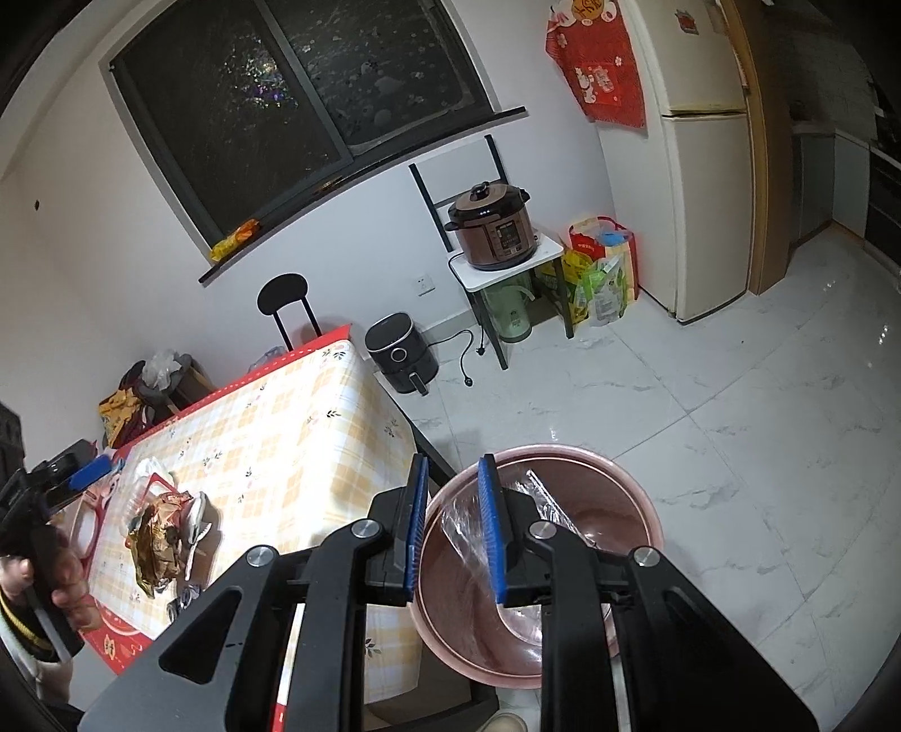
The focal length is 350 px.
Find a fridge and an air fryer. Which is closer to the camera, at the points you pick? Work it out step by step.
Fridge: pixel (704, 152), depth ≈ 71.8 cm
Air fryer: pixel (400, 352), depth ≈ 144.1 cm
Compare the depths: 71.8 < 144.1
Closer to the camera: fridge
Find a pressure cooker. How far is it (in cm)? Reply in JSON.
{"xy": [493, 225], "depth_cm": 103.8}
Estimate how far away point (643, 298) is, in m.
1.40
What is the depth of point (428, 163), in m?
1.20
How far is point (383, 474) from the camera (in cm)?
44.1
